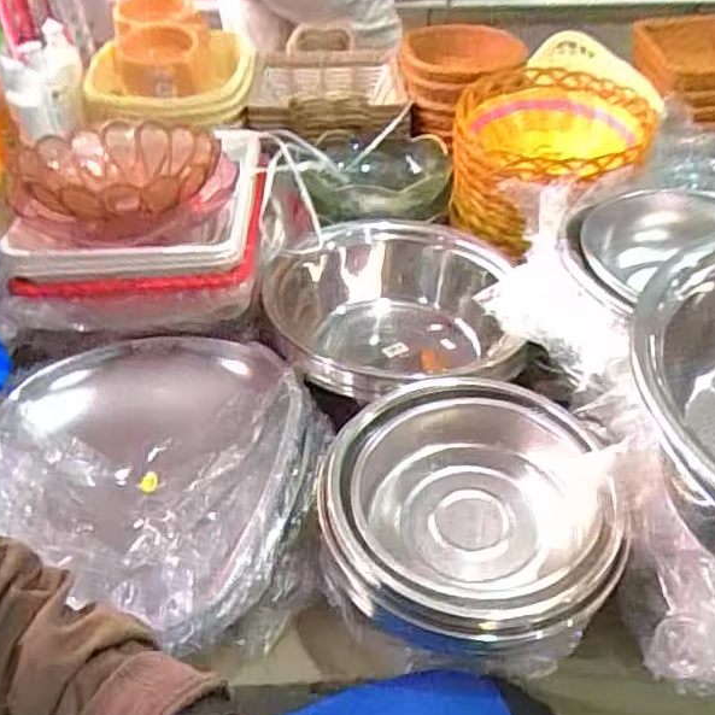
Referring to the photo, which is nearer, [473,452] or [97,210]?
[473,452]

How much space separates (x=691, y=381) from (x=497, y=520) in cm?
21.2

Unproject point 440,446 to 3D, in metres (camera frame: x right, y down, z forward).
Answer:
(0.087, 0.093, 0.702)

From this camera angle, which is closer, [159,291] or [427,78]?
[159,291]

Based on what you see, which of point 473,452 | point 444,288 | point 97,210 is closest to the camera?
point 473,452

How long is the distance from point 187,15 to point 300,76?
240 millimetres

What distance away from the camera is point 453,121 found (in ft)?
3.53

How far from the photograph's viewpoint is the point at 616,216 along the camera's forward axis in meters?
0.86

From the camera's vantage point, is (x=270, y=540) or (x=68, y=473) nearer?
(x=270, y=540)

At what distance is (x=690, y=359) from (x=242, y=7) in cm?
162.8

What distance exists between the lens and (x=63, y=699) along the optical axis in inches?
11.74

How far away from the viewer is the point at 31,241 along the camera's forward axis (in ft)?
2.64

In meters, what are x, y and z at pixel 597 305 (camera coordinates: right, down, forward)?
(0.256, -0.055, 0.716)

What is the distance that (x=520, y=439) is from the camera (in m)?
0.68

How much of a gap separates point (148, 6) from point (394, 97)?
0.61 metres

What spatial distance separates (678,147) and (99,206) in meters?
0.94

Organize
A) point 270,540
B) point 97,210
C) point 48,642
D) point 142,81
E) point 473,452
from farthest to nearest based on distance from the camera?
1. point 142,81
2. point 97,210
3. point 473,452
4. point 270,540
5. point 48,642

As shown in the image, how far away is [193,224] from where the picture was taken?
804 mm

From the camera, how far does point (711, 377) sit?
0.57m

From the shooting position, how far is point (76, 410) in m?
0.75

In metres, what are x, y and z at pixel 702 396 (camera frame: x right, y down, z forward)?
(0.293, 0.033, 0.565)

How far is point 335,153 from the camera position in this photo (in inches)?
48.66

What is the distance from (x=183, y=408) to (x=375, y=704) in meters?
0.38
